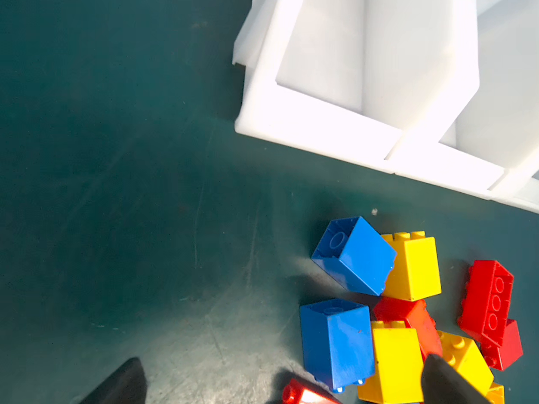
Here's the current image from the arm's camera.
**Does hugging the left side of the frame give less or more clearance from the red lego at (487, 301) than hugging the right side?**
More.

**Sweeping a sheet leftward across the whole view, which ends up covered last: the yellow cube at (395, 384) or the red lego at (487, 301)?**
The yellow cube.

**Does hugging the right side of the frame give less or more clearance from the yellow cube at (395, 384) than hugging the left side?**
Less.

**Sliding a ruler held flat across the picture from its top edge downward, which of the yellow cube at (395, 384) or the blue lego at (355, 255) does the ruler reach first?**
The blue lego.

